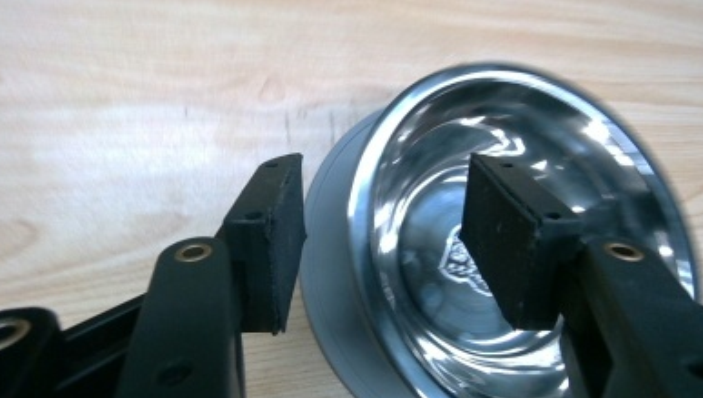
| real distance the spot at pixel column 295, row 28 to the spot at pixel column 168, row 75 | 0.065 metres. |
| bowl position in the image | column 538, row 119 |
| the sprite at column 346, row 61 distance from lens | Not in frame. |
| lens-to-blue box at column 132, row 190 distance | Not found. |
